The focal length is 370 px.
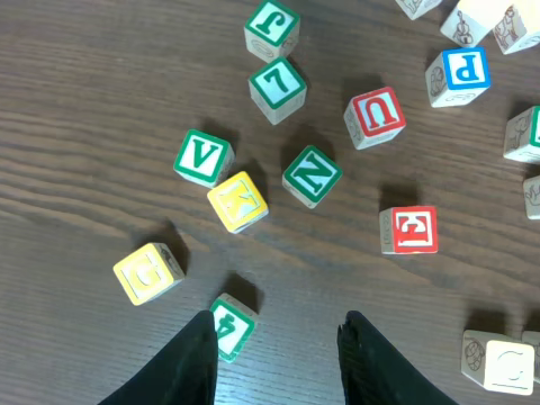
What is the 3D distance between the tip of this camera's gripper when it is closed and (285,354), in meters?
0.17

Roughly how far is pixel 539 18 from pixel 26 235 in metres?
0.40

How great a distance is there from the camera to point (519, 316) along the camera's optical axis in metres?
0.25

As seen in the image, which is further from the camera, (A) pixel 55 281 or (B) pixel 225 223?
(A) pixel 55 281

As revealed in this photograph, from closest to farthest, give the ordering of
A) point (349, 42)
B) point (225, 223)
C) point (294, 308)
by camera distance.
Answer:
point (225, 223), point (294, 308), point (349, 42)

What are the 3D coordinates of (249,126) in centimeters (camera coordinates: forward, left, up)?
(27.7, 1.6, 5.7)

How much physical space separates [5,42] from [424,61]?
13.07 inches

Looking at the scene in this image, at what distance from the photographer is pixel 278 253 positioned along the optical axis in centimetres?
26.3

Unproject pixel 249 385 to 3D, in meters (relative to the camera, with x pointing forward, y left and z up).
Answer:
(0.252, 0.014, -0.126)

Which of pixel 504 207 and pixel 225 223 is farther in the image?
pixel 504 207

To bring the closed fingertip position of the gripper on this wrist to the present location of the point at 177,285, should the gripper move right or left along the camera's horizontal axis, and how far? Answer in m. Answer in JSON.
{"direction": "left", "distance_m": 0.066}

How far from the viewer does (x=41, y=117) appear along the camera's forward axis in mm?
282

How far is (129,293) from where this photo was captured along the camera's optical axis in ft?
0.76

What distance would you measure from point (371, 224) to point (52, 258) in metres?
0.23

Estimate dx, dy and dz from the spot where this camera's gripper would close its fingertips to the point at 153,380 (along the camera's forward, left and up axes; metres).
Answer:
(-0.034, 0.020, 0.004)

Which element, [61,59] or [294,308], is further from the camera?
[61,59]

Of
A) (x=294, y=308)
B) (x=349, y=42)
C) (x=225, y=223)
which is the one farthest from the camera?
(x=349, y=42)

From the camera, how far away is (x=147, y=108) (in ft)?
0.92

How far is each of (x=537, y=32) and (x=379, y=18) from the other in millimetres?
110

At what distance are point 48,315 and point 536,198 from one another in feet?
1.16

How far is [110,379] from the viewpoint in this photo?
0.25 m

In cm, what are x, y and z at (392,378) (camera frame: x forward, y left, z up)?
(6.1, -2.1, -3.0)

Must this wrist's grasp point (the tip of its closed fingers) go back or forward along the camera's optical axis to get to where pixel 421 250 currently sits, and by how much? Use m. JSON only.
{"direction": "forward", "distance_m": 0.137}

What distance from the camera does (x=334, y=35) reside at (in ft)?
0.94

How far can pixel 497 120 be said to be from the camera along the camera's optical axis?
0.27m

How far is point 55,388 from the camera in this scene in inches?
10.00

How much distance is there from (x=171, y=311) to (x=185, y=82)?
17.1cm
